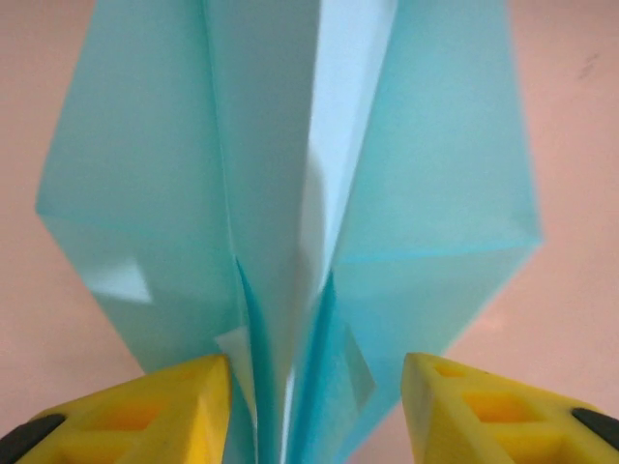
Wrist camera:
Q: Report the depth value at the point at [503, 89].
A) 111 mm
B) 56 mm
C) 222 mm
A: A
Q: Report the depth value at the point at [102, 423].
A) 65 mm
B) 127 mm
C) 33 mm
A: A
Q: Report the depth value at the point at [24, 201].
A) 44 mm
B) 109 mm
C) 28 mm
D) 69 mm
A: B
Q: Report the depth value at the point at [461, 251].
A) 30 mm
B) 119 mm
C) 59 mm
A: B
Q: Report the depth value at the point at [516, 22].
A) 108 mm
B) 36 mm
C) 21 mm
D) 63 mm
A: A
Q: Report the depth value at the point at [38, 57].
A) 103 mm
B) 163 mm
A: A
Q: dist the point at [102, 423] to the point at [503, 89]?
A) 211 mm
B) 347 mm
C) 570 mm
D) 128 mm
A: D
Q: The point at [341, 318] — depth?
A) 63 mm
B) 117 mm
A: B
